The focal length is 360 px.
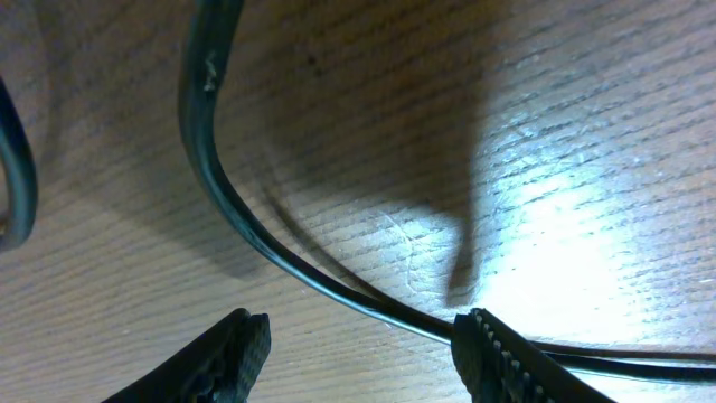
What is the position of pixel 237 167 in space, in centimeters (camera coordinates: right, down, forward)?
(-2.8, -0.8, 8.1)

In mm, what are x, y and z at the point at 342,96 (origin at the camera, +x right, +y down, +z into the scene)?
(-3, -20, 70)

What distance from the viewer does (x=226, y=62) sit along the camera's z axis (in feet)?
0.224

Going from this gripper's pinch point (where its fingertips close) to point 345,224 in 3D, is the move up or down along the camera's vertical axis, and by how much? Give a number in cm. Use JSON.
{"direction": "up", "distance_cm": 2.8}

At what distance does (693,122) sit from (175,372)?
0.104 m

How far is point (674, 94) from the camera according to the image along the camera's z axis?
0.211 feet

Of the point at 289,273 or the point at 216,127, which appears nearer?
the point at 216,127

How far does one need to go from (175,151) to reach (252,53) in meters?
0.030

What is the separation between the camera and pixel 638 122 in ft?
0.222

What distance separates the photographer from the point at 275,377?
0.132 m

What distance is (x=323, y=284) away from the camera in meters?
0.099

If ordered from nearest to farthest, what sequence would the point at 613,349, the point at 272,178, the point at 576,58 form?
the point at 576,58 < the point at 272,178 < the point at 613,349

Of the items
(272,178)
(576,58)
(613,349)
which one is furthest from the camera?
(613,349)

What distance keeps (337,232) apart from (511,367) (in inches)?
1.85

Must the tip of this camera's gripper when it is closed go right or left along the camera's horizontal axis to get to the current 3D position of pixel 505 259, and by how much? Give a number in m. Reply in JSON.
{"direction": "right", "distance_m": 0.037}

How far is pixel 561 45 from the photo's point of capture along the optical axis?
0.061 m

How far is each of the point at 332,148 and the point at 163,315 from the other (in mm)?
84

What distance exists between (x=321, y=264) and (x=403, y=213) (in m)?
0.027

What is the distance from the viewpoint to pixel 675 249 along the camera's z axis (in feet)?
0.274

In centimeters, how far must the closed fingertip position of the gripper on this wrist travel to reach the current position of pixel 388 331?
1.9

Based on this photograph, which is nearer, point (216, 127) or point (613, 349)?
point (216, 127)

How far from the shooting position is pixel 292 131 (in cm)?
7.5

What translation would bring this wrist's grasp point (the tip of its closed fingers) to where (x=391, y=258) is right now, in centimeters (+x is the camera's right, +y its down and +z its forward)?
(0.9, -1.9, -0.2)

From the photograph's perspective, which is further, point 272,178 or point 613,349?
point 613,349

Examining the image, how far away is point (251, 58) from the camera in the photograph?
0.068 meters

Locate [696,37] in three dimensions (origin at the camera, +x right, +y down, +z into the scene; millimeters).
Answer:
(55, -27, 59)

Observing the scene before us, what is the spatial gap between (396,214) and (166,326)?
89mm
